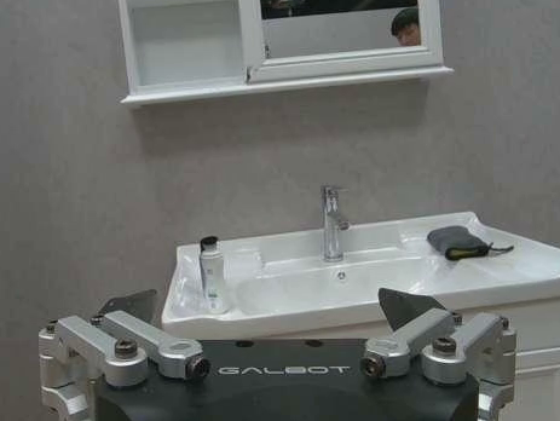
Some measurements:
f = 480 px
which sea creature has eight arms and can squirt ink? an octopus
please estimate depth for the chrome tap at (x=333, y=220)
In inches, please. 45.3 in
distance from pixel (x=209, y=22) to the chrome tap at (x=333, y=220) in inches? 21.8 in
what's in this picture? a robot gripper in front of a white bathroom sink, with a mirrored cabinet on the wall above.
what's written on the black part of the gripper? it says "galbot" in light capital letters.
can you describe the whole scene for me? a white sink with a chrome tap stands against a grey wall, with a small bottle with a black cap on the left and a dark grey cloth-like item on the right. above it is a white cabinet with an open shelf and a mirror that shows part of a person's head. a robot gripper with silver linkages and a black body fills the bottom of the view.
